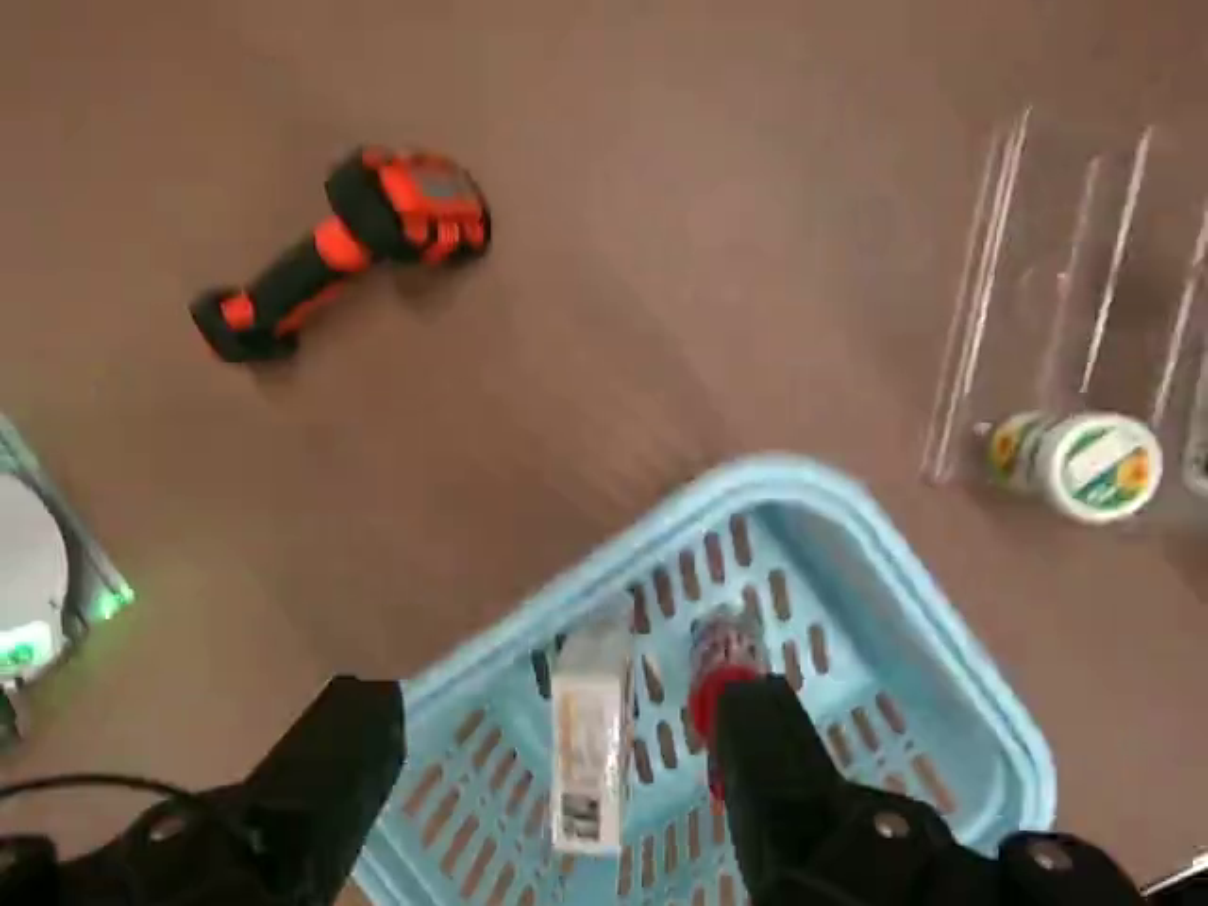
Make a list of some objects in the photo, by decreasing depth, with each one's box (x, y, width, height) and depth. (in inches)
- white round electronic device: [0, 474, 70, 211], 21.5 in
- clear plastic tray: [923, 109, 285, 418], 18.3 in
- light blue plastic basket: [355, 457, 700, 449], 18.3 in
- orange black power drill: [191, 147, 300, 215], 17.4 in
- white lidded jar: [985, 411, 178, 114], 14.6 in

